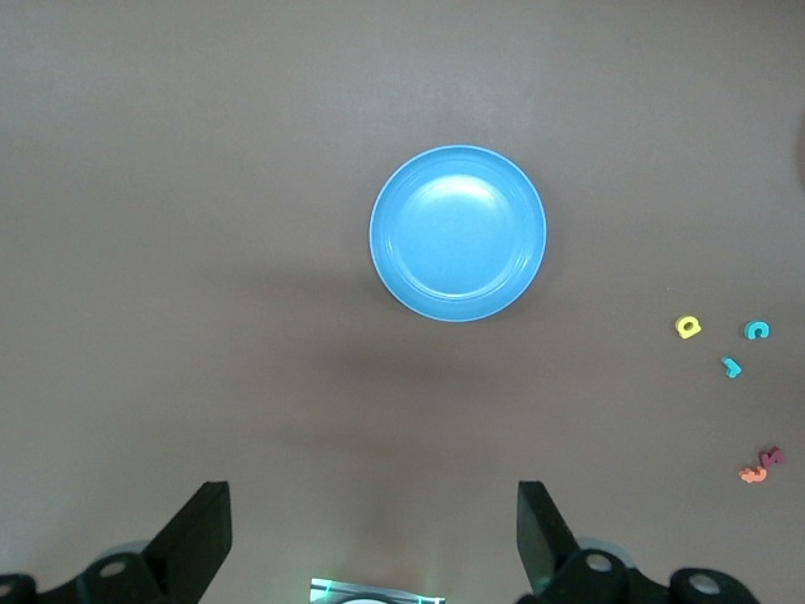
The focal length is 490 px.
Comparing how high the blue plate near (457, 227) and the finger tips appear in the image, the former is higher.
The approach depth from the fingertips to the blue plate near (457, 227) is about 0.409 meters.
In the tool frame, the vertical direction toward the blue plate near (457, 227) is up.
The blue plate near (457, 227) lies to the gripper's right.
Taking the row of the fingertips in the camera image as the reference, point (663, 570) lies below it.
